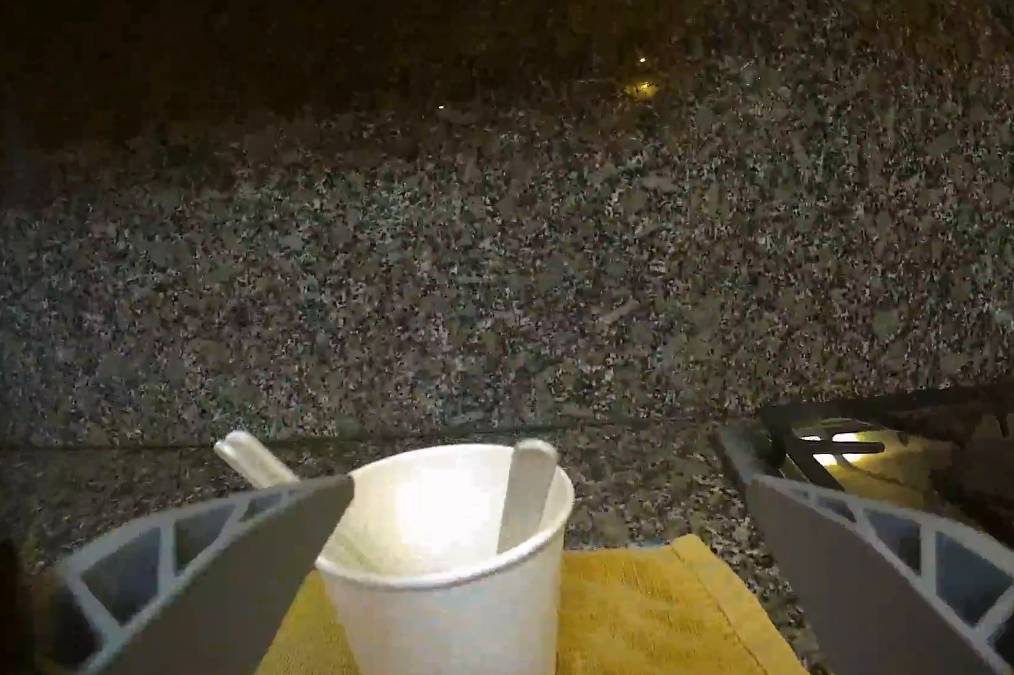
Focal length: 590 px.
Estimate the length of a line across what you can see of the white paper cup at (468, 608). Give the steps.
True size ~ 7.2 cm
Edges: (351, 654), (561, 572)
Size in pixels = sqrt((561 - 351)**2 + (654 - 572)**2) = 225 px
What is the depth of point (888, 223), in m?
0.507
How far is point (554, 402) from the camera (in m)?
0.535
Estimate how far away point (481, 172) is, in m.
0.494
